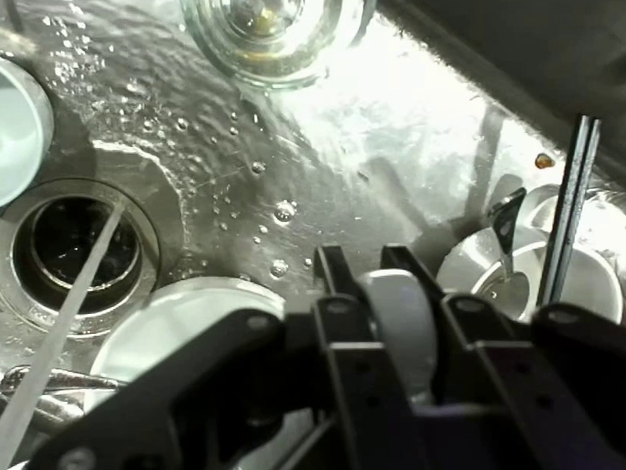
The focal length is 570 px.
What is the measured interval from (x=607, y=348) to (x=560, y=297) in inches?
11.98

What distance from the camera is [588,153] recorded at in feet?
1.105

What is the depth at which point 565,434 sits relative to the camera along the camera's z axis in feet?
0.272

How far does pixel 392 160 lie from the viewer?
1.329 feet

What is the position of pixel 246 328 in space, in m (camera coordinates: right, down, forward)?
(-0.014, 0.019, 0.117)

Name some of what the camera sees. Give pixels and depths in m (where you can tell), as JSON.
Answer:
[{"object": "mug handle", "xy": [401, 326], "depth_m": 0.132}, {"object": "drain", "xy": [78, 254]}, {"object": "stream", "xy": [59, 326], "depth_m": 0.218}]

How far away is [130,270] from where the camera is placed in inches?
15.89

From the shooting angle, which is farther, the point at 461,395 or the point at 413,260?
the point at 413,260

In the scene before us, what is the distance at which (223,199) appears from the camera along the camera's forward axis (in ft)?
1.294

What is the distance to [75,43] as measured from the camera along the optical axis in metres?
0.343

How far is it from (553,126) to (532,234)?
9.4cm

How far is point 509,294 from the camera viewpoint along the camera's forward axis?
406 millimetres

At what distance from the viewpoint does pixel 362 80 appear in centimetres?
38.1

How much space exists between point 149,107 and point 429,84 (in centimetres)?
18.8

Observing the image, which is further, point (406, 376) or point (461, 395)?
point (406, 376)

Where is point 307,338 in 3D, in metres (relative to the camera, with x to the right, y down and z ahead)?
(-0.001, 0.023, 0.125)

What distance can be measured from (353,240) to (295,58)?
0.183 metres

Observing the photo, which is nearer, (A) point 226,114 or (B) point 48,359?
(B) point 48,359
